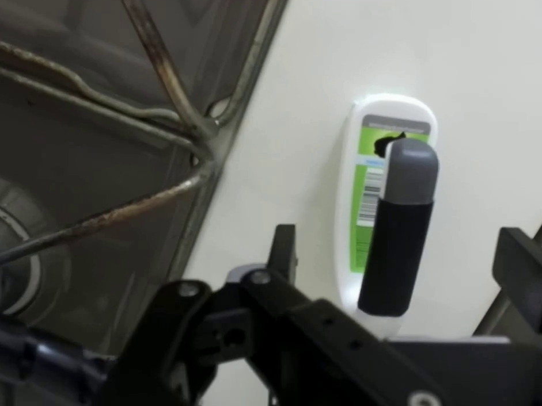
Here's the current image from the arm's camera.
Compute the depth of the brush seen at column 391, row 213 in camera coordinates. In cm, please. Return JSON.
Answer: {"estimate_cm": 15}
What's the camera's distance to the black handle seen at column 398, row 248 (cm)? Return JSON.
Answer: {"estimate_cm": 15}
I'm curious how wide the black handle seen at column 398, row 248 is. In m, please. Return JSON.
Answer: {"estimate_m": 0.02}
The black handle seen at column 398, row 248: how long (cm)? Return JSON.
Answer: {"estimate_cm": 7}
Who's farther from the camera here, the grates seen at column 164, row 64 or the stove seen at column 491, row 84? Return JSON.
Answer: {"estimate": "stove"}
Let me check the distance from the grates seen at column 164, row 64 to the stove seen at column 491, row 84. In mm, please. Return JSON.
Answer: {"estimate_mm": 147}
